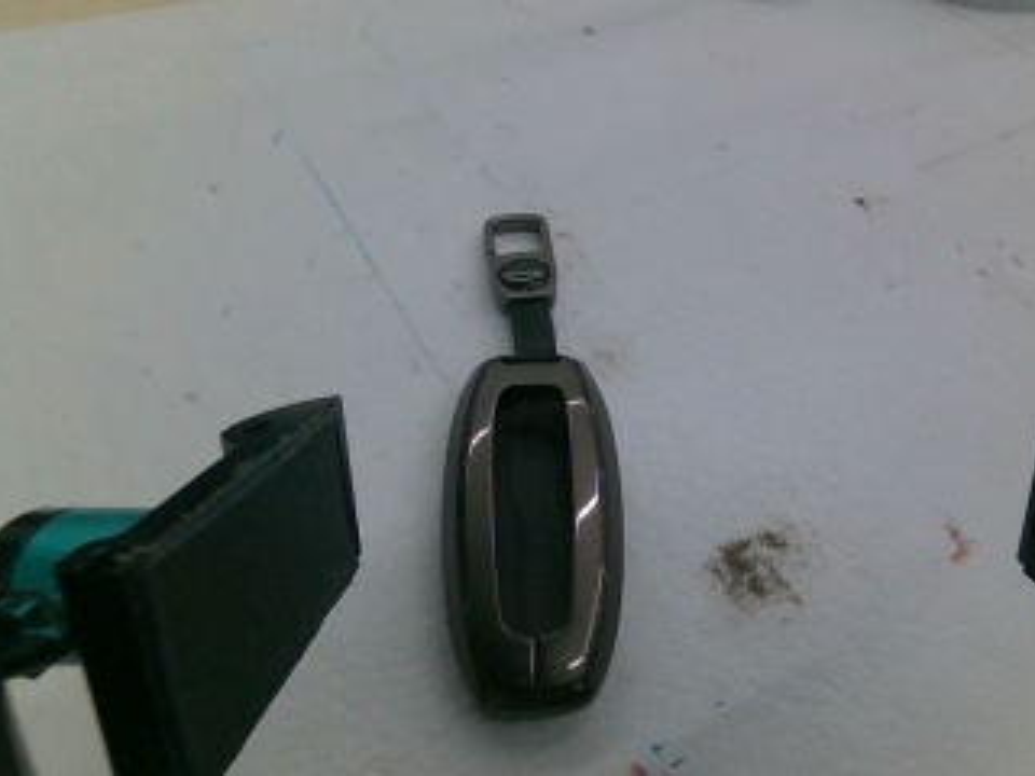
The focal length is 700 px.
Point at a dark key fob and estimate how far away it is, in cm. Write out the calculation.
Position in the image: (535, 499)
Edge pixels: (447, 465), (616, 465)
Apparent size = 616 - 447 = 169 px
True size ≈ 3.9 cm
Distance = focal length * true size / apparent size = 700 * 3.9 / 169 = 16.2 cm
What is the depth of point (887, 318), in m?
0.227
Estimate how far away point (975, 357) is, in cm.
22.0
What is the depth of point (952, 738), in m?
0.149
